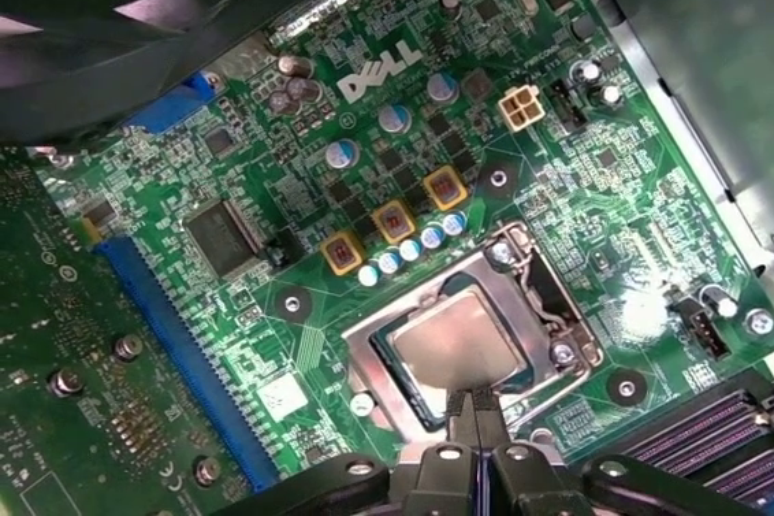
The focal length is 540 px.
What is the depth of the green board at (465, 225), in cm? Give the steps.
Real span ≈ 15.8 cm
Edge pixels: (218, 372), (655, 114)
Span in pixels = √((655 - 218)² + (372 - 114)²) = 507 px
Distance from the camera = focal length · real span / span in pixels = 540 · 15.8 / 507 = 16.8 cm
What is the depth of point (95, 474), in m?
0.121
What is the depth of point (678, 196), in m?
0.160
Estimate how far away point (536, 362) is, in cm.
16.3
